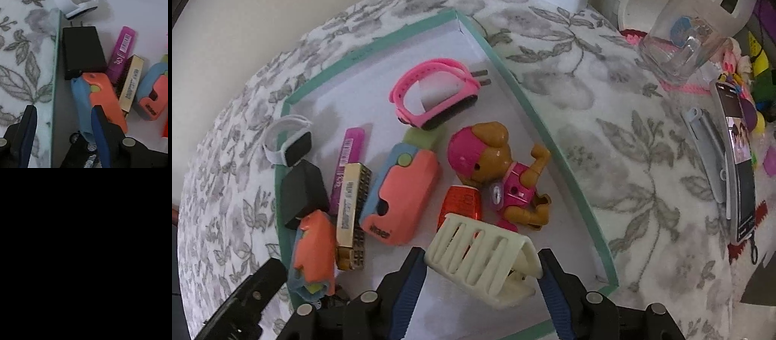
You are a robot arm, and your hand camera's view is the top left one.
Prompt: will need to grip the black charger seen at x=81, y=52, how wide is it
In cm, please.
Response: about 4.2 cm

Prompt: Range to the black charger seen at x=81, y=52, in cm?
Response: about 17.2 cm

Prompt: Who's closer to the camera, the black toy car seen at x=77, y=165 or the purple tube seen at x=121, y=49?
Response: the black toy car

